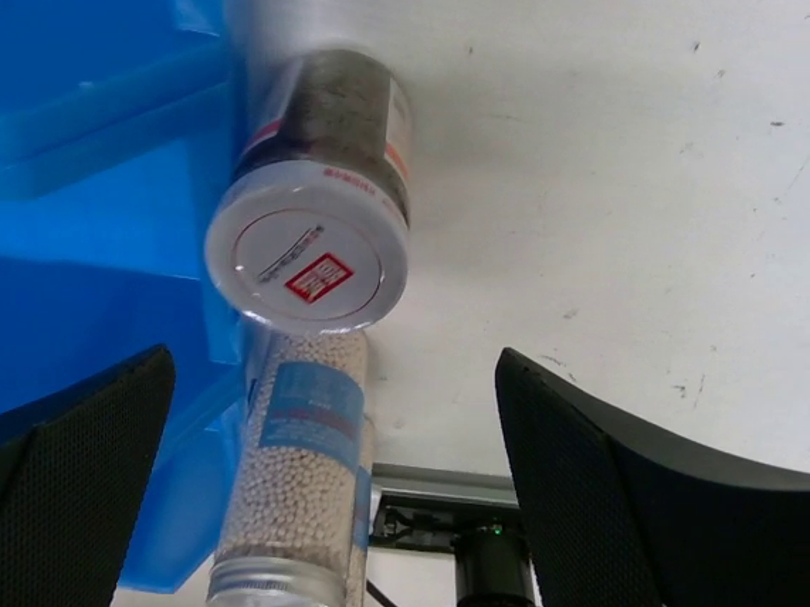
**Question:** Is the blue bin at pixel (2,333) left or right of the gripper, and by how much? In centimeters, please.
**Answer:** left by 16.2cm

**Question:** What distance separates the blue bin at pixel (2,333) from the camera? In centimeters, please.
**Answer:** 26.0cm

